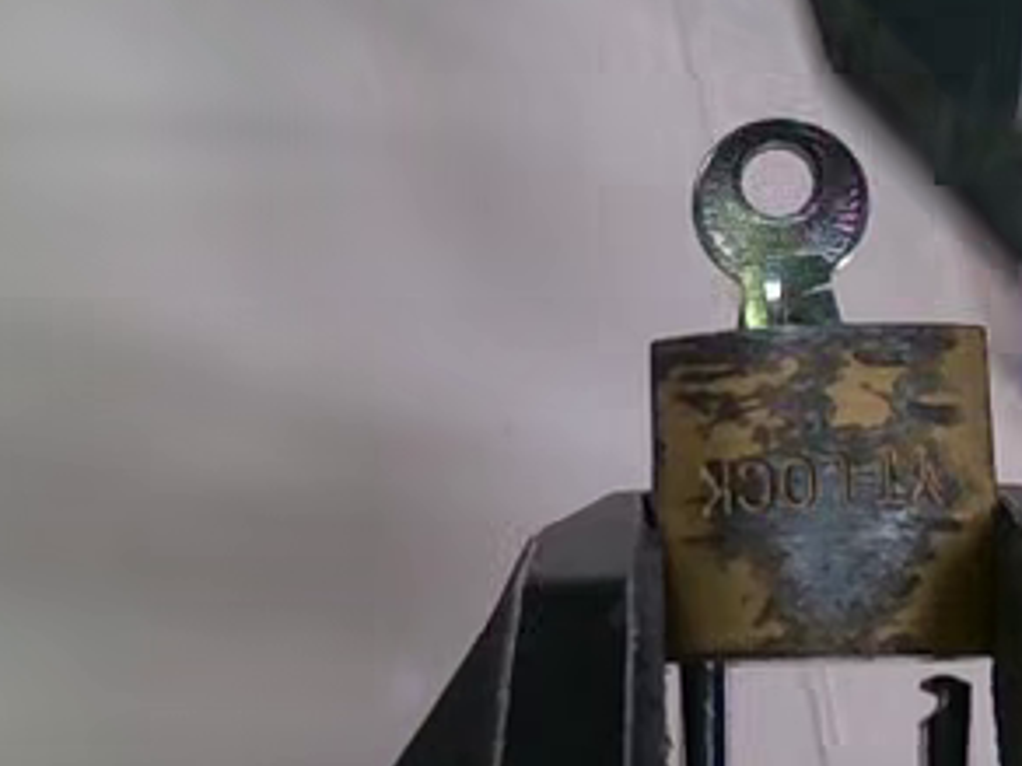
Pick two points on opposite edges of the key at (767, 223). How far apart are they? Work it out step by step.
Actual size ≈ 1.4 cm
Opposite edges: (694, 223), (866, 223)
Apparent size = 866 - 694 = 172 px
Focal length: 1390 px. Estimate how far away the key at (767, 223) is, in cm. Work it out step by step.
Distance = focal length · actual size / apparent size = 1390 · 1.4 / 172 = 11.3 cm
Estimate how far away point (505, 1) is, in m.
0.314
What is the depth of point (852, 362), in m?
0.099
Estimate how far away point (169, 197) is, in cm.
21.9
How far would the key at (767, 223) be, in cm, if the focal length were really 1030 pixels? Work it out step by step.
Distance = focal length · actual size / apparent size = 1030 · 1.4 / 172 = 8.4 cm
